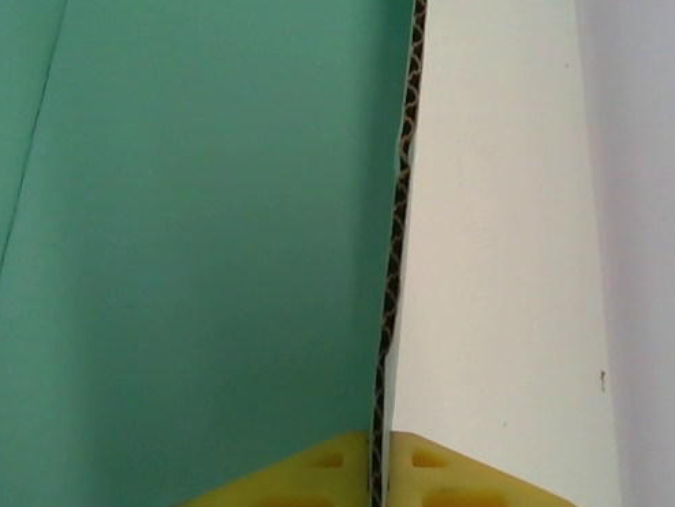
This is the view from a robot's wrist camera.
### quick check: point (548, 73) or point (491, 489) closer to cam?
Point (491, 489).

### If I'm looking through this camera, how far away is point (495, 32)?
Approx. 0.326 meters.

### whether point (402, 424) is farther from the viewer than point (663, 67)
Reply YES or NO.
NO.

